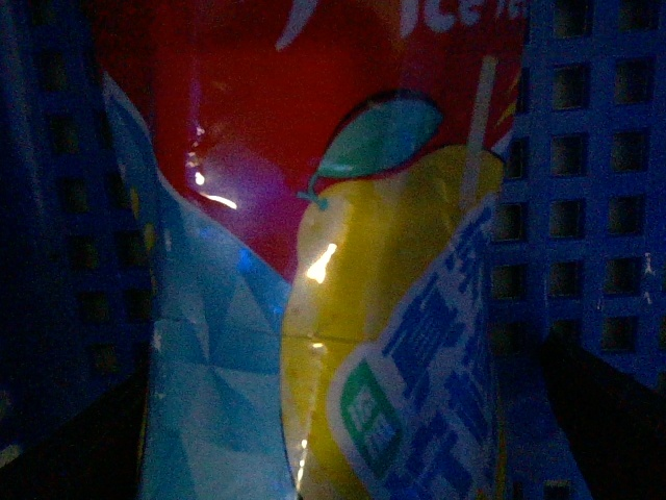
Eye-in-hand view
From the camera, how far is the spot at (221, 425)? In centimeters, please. 5.0 cm.
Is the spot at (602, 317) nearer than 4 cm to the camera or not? No.
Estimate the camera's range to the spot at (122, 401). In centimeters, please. 7.4 cm.
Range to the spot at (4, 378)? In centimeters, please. 10.3 cm.
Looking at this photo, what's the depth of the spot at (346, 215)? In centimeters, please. 4.5 cm.
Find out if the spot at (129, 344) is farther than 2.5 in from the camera Yes.
